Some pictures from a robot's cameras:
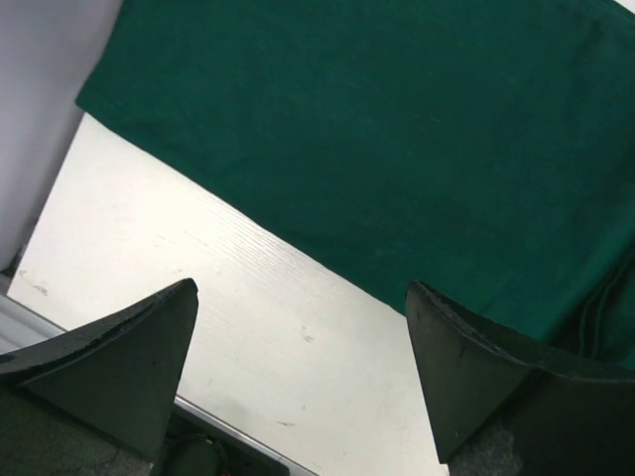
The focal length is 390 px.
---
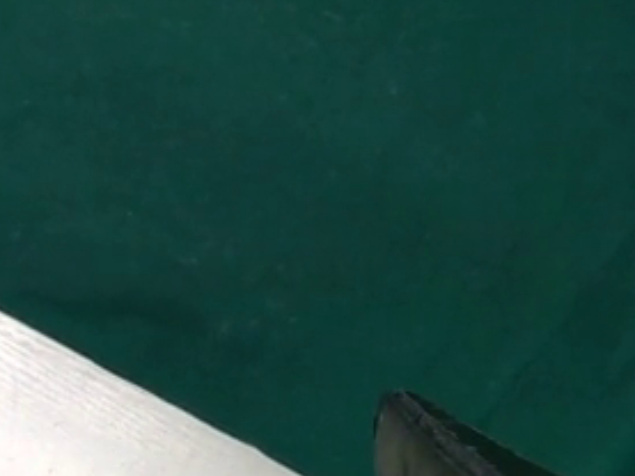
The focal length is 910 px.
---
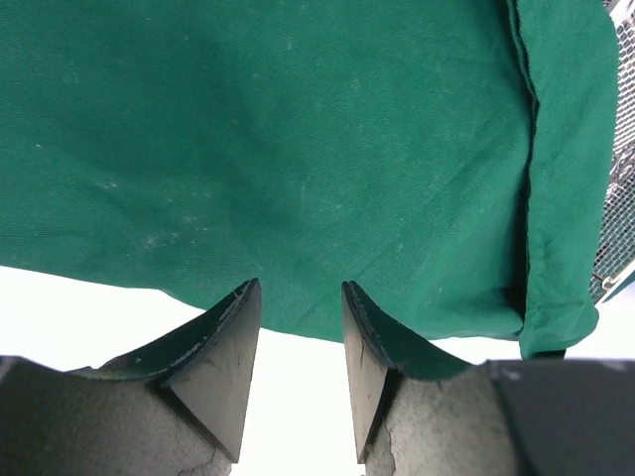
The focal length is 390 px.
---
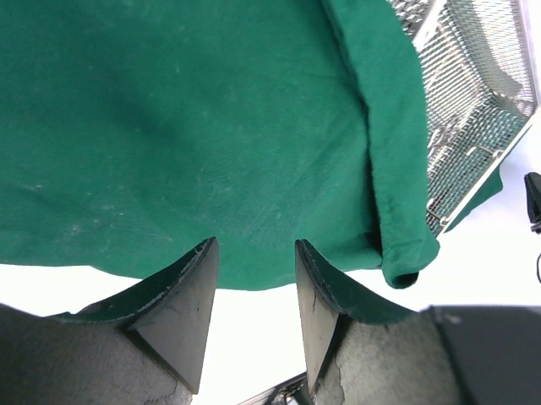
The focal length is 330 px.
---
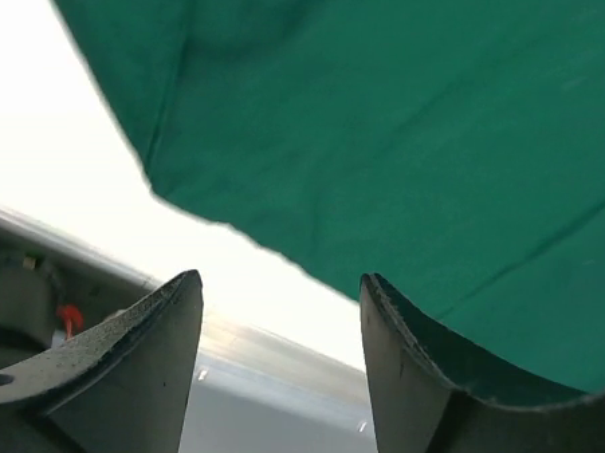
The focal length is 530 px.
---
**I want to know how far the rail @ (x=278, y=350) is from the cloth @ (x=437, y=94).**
~0.262 m

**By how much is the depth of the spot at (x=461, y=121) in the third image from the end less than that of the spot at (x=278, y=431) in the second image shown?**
0.185 m

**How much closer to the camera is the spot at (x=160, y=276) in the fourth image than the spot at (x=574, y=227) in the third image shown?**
0.134 m

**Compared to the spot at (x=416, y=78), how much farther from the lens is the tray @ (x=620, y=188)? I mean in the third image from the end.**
~0.244 m

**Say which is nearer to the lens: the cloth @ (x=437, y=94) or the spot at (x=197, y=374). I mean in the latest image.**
the cloth @ (x=437, y=94)

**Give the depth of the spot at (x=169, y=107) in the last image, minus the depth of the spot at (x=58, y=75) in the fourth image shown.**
0.138 m

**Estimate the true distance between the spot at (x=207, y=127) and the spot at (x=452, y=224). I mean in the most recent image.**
~0.209 m

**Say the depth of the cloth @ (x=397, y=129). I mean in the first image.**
~0.332 m

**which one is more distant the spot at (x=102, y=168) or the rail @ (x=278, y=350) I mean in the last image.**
the rail @ (x=278, y=350)

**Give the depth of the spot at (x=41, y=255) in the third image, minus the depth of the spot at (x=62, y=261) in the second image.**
-0.167 m

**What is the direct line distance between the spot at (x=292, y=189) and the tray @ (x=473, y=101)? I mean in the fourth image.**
~0.353 m

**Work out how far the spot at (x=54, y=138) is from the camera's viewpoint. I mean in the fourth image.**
~0.162 m

